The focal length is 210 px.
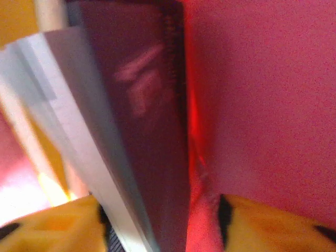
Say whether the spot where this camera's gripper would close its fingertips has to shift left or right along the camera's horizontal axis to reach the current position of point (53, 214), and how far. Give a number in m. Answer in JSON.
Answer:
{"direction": "left", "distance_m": 0.039}

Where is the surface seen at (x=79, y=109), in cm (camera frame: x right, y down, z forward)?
(-2.8, -0.6, 6.8)

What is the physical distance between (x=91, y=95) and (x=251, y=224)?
2.67 inches

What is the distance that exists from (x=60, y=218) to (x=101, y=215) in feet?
0.049

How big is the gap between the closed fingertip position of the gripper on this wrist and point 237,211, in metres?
0.032

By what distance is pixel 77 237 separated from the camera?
0.061 meters

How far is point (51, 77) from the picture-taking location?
0.206 feet

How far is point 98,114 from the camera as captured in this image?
0.247ft

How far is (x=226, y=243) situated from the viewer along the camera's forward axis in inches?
3.38

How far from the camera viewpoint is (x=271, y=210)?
73 mm

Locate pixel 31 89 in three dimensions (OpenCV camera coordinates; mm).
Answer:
(-43, -12, 66)

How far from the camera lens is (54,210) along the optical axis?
7.2 cm

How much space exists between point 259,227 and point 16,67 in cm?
9.0

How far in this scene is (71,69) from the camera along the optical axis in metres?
0.065

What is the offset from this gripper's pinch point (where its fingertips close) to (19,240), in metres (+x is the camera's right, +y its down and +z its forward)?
(-0.041, -0.003, -0.037)

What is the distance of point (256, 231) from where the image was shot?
6.0 cm

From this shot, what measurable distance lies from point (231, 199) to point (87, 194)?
6.1 centimetres

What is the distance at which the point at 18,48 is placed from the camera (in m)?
0.058

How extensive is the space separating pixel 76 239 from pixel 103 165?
2.5 cm

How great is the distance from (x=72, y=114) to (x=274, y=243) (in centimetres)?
7.1

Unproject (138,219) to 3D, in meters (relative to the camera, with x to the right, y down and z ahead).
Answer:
(-0.011, 0.038, 0.085)
